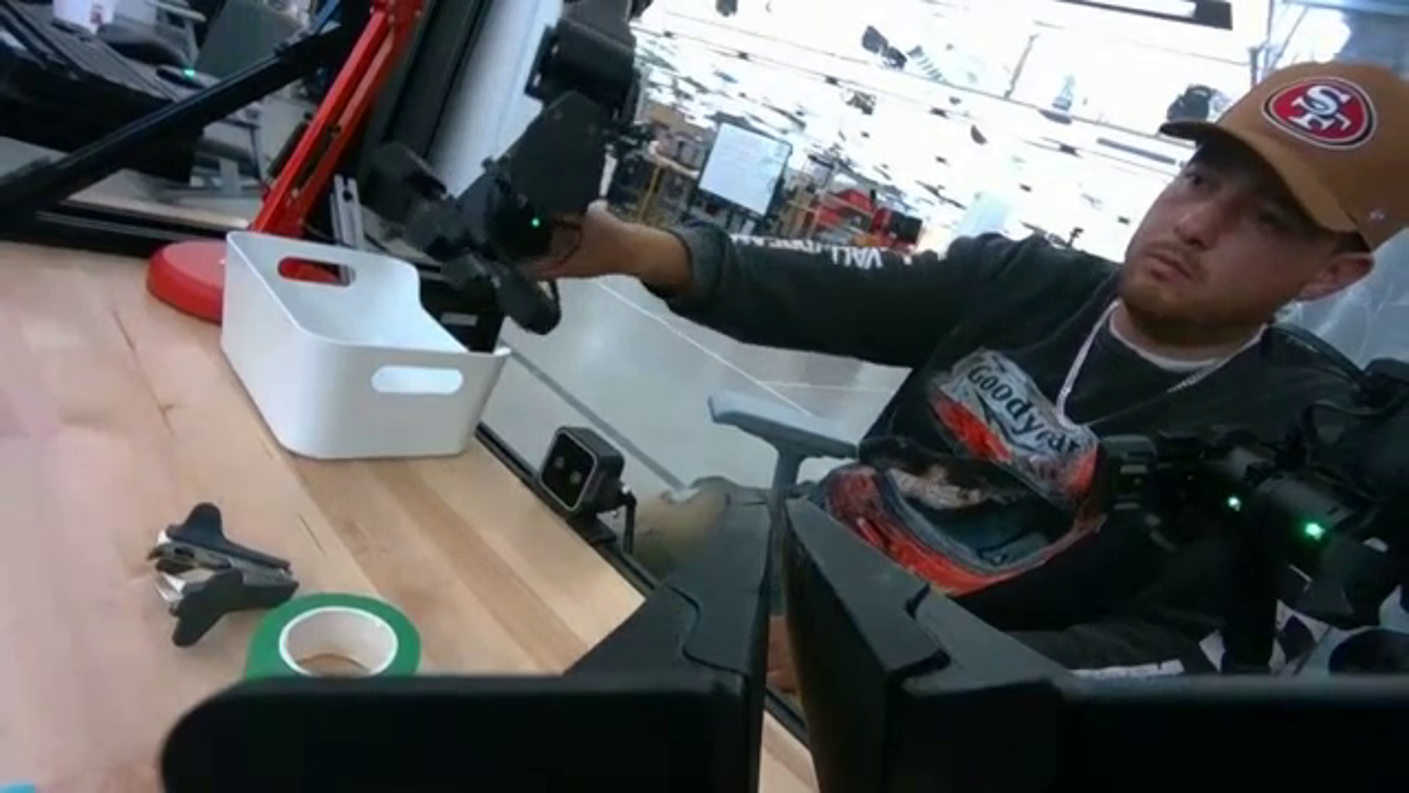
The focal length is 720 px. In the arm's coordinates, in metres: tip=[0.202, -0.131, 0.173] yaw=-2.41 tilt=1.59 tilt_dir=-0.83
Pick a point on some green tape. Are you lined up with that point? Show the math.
Green tape: at (324, 626)
Going straight down, the gripper lands: below the image
Offset right in the image: about -0.109 m
Offset up in the image: about 0.151 m
Image right, in the arm's axes = (cos(yaw), sin(yaw)) = (cos(-2.41), sin(-2.41)) = (-0.744, -0.668)
Image up, in the arm's axes = (-sin(yaw), cos(yaw)) = (0.668, -0.744)
Move = offset right * image right + offset up * image up = -0.109 * (-0.744, -0.668) + 0.151 * (0.668, -0.744) = (0.182, -0.040) m
Target = tip + move = (0.202, -0.131) + (0.182, -0.040) = (0.384, -0.171) m
Length of the move = sqrt(0.182^2 + (-0.040)^2) = 0.186 m
Lined up (within 0.02 m)? 0.186 >= 0.02, so no
